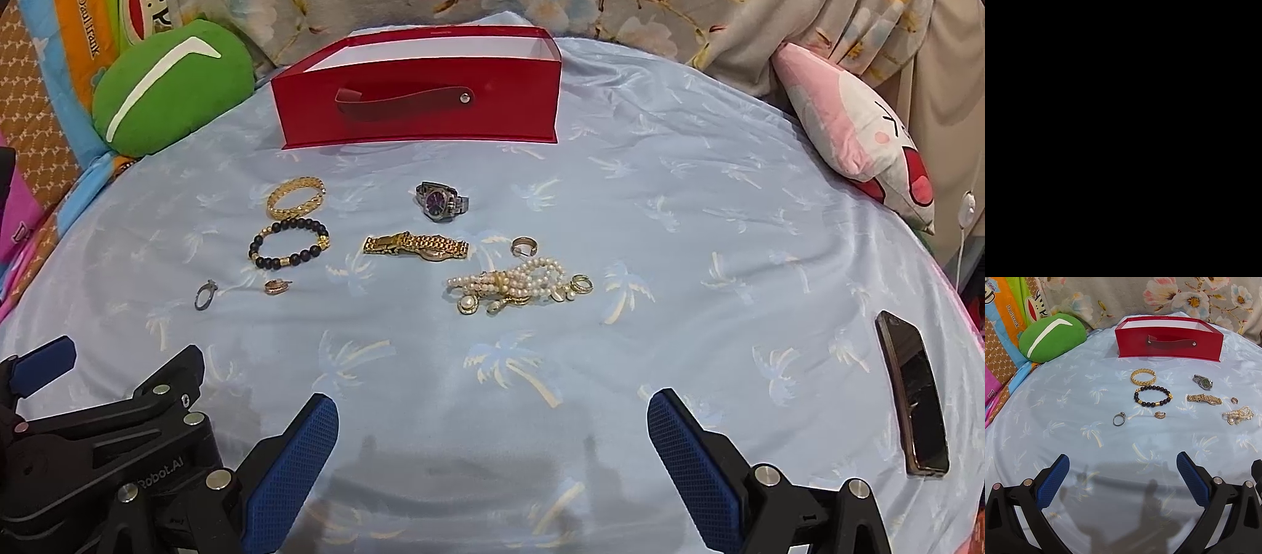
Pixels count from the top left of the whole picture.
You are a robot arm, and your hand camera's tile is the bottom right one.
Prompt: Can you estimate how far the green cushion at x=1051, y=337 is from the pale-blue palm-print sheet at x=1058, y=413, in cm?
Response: 46.9 centimeters

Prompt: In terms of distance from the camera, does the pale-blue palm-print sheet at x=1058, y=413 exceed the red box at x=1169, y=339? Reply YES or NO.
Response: NO

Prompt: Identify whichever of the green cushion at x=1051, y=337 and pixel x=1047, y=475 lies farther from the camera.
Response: the green cushion at x=1051, y=337

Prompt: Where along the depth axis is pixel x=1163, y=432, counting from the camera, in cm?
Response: 19.0 centimeters

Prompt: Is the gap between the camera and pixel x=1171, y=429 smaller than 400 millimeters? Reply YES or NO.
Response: YES

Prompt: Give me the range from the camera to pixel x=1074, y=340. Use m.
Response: 0.536 meters

